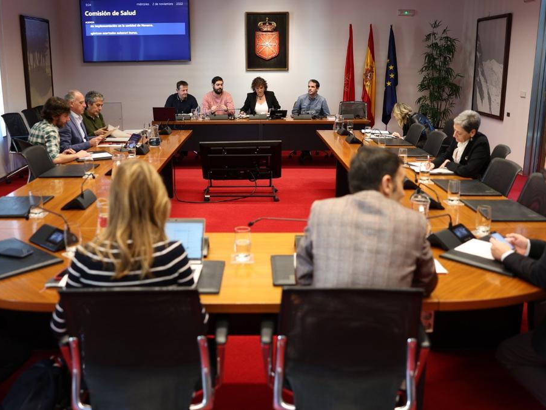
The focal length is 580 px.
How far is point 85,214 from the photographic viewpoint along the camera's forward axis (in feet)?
10.8

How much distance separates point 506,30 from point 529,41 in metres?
0.70

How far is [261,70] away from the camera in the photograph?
1027cm

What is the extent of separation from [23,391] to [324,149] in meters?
7.04

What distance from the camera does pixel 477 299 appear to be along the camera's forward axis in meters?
2.21

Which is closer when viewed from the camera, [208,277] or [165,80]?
[208,277]

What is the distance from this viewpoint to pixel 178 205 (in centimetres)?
650

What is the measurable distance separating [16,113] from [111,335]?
631 centimetres

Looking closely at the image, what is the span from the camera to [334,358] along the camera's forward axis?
6.22 feet

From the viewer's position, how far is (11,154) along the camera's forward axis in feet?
25.9

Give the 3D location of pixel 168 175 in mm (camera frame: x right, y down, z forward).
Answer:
(-1186, -330, 6590)

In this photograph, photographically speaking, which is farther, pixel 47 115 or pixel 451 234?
pixel 47 115

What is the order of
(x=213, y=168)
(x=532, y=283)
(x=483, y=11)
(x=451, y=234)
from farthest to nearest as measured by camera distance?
(x=483, y=11)
(x=213, y=168)
(x=451, y=234)
(x=532, y=283)

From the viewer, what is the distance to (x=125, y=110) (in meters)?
10.5

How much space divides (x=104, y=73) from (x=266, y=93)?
308 cm

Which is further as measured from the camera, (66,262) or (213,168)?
(213,168)

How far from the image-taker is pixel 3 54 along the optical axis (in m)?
7.56

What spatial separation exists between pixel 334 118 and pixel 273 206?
115 inches

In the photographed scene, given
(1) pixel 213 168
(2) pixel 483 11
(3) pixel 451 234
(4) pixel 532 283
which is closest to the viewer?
(4) pixel 532 283

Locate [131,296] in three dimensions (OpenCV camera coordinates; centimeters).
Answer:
(-42, 27, 175)

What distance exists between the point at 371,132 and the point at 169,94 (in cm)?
464

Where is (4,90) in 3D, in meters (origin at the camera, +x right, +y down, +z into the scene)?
(-3.53, -1.50, 7.61)

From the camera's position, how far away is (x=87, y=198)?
3481 mm
